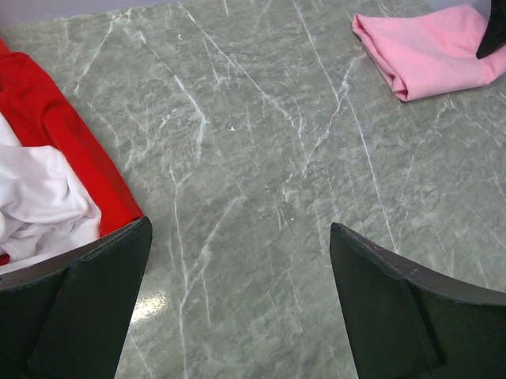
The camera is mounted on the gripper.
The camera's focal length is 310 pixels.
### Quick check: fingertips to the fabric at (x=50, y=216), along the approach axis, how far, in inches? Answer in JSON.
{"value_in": 3.2}

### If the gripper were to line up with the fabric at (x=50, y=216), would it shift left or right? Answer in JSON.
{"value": "left"}

